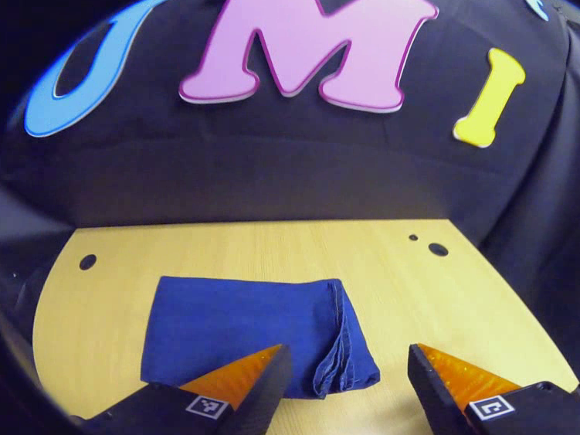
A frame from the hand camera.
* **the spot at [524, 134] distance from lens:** 321 mm.
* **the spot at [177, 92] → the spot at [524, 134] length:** 647 mm.
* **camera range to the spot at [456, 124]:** 342 mm.
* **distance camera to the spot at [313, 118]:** 345 mm.
